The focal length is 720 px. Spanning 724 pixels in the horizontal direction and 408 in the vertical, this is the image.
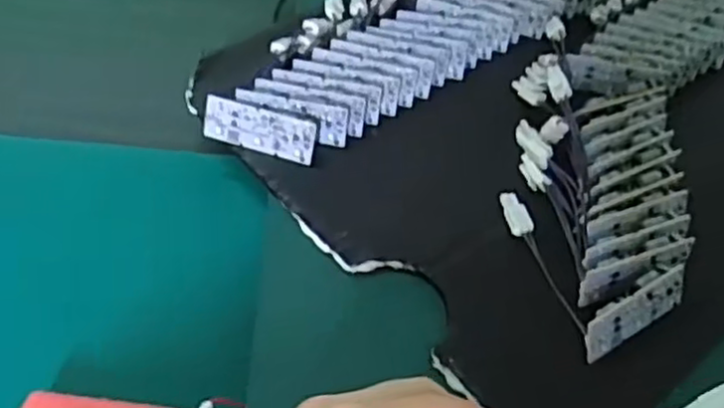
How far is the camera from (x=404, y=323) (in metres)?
0.353

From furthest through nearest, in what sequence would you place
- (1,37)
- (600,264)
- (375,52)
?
1. (1,37)
2. (375,52)
3. (600,264)

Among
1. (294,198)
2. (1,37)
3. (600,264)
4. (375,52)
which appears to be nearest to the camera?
(600,264)

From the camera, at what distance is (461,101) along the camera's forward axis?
1.474 ft

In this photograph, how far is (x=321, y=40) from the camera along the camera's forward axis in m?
0.449

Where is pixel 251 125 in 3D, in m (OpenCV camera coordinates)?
(-0.063, -0.044, 0.404)

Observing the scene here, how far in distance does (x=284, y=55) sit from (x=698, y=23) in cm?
28.2

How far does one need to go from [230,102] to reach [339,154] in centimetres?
6.9

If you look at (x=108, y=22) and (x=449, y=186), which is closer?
(x=449, y=186)

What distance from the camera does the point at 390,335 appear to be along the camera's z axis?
0.350 meters

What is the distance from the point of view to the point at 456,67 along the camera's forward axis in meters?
0.454

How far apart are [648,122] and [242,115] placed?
0.235 meters

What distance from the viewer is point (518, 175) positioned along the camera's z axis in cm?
40.5

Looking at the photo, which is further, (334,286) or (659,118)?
(659,118)

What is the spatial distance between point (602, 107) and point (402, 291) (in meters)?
0.168

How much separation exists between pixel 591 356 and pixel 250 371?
0.160m

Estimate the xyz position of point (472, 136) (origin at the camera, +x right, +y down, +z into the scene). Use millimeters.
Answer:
(66, -40, 428)

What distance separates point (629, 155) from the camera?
398 mm

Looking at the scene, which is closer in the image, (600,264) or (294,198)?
(600,264)

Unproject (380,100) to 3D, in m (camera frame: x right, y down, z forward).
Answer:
(0.011, -0.062, 0.425)

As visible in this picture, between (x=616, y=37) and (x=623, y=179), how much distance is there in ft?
0.419

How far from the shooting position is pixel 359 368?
1.116 feet

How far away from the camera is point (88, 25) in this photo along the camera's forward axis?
54.8 cm
